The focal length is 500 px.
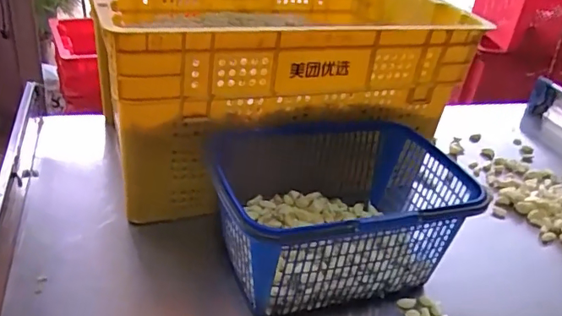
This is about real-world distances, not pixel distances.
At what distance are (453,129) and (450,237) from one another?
0.537 meters

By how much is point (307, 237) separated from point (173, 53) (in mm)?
287

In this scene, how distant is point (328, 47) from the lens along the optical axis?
703 millimetres

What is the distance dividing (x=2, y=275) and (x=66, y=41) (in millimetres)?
1568

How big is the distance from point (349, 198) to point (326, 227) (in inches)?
12.62

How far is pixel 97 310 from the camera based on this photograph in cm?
65.8

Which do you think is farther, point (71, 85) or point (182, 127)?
point (71, 85)

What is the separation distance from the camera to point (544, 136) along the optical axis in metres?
1.290

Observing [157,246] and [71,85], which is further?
[71,85]

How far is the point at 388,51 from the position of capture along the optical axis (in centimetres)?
75.3

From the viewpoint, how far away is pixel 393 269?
0.653 m

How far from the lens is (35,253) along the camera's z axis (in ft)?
2.257

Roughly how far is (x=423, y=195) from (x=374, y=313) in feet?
0.642

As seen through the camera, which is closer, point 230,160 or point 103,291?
point 103,291

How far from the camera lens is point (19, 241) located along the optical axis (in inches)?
26.92

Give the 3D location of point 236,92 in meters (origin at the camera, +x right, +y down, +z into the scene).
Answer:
(-0.062, -0.091, 0.691)

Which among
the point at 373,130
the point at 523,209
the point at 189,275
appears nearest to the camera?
the point at 189,275

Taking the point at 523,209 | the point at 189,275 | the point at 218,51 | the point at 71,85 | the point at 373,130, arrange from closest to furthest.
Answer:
the point at 218,51 → the point at 189,275 → the point at 373,130 → the point at 523,209 → the point at 71,85

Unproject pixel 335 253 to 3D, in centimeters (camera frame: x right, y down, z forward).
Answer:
(6.3, 11.1, 58.0)

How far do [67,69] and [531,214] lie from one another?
62.31 inches

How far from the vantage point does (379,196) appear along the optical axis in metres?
0.835

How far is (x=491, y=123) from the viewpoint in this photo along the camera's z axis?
1.170m

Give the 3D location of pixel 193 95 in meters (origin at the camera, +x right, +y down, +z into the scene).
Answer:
(-0.116, -0.083, 0.662)
